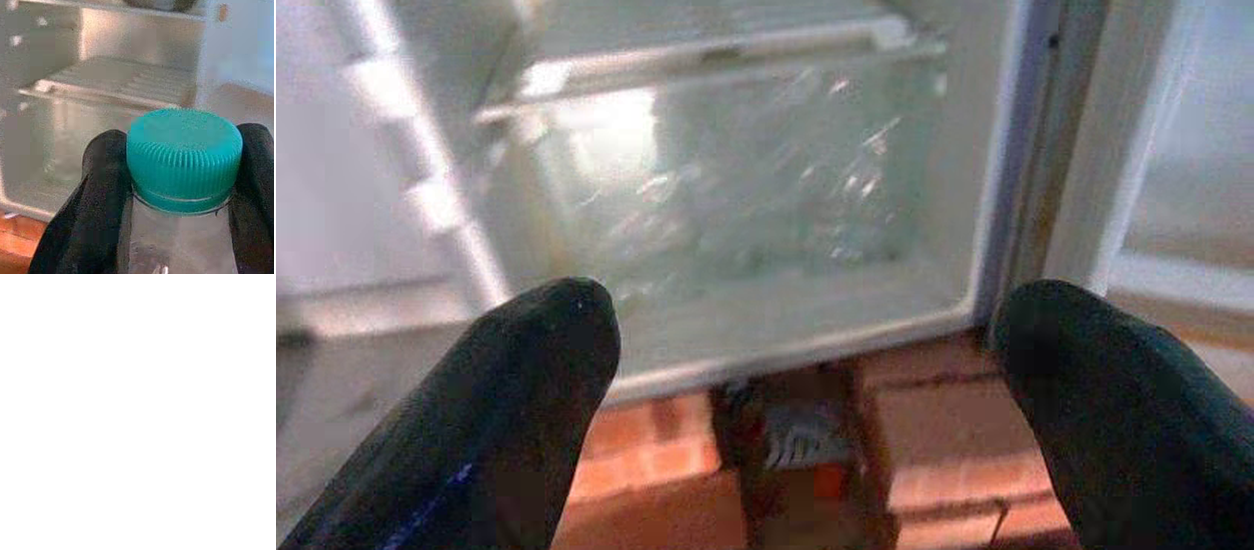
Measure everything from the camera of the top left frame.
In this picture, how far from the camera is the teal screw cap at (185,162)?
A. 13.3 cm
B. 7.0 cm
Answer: B.
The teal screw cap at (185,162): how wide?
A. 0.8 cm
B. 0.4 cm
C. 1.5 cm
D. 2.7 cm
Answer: D.
